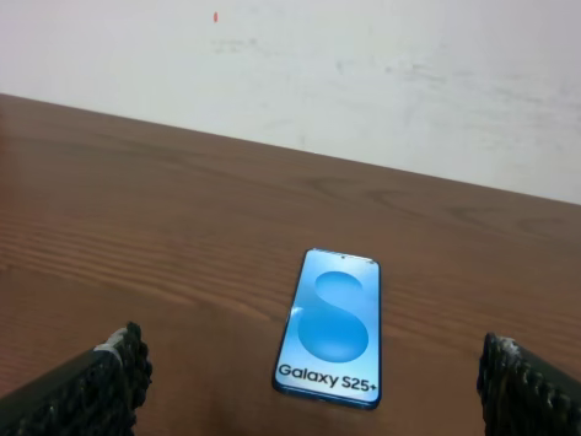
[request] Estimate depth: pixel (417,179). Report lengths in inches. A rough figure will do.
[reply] 23 inches
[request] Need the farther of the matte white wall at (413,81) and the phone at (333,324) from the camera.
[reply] The matte white wall
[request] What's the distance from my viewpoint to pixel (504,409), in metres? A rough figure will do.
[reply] 0.09 metres
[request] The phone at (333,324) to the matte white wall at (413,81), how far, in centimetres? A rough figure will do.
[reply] 38 centimetres
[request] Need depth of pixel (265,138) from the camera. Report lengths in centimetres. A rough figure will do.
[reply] 62 centimetres
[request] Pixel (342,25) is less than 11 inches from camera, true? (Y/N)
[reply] N
